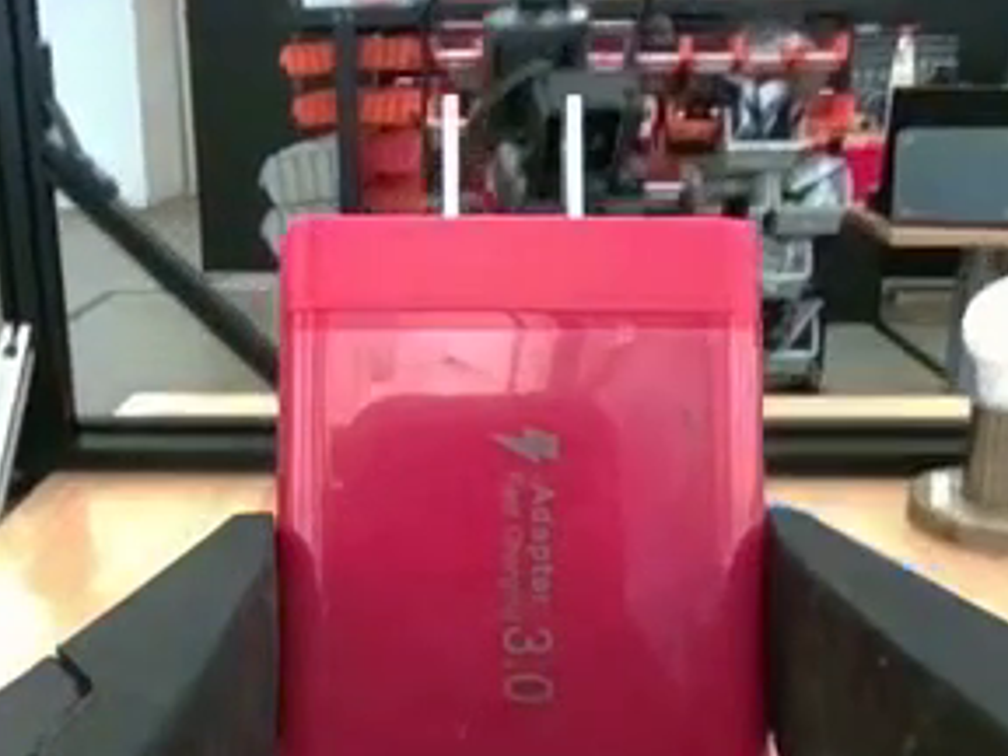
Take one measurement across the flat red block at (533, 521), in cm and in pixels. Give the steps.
Real size ≈ 4.2 cm
Opposite edges: (278, 521), (761, 521)
Apparent size = 761 − 278 = 483 px
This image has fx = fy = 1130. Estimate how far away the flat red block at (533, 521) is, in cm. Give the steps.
Distance = focal length × real size / apparent size = 1130 × 4.2 / 483 = 9.8 cm
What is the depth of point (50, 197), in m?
0.77
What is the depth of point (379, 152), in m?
2.65
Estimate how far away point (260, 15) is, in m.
3.77
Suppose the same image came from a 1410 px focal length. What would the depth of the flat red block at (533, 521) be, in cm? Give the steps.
Distance = focal length × real size / apparent size = 1410 × 4.2 / 483 = 12.3 cm
